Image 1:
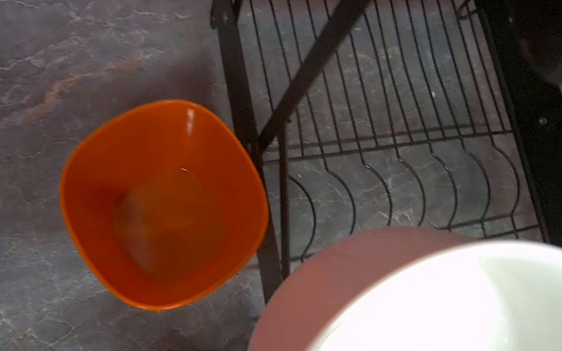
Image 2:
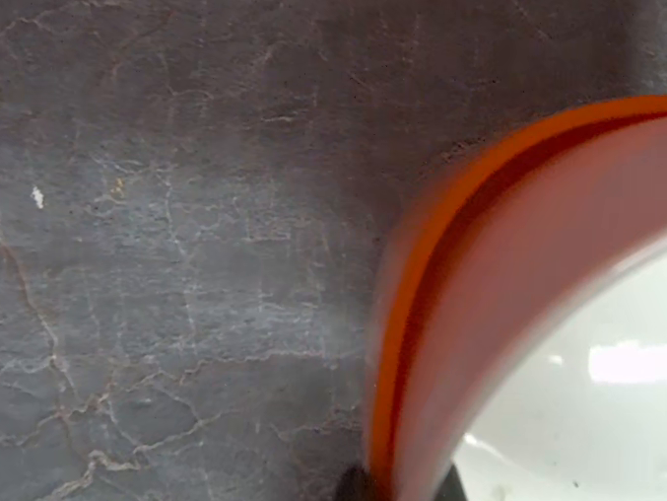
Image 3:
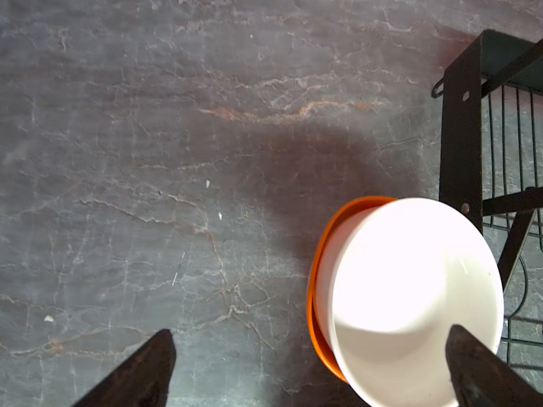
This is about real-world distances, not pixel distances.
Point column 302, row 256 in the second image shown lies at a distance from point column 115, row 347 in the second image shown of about 2 inches.
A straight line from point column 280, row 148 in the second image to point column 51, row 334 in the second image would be 3 inches long.
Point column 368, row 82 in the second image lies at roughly 8 inches from the camera.
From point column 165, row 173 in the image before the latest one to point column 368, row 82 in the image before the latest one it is 3 inches.
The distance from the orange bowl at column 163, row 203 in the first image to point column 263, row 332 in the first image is 8 inches.
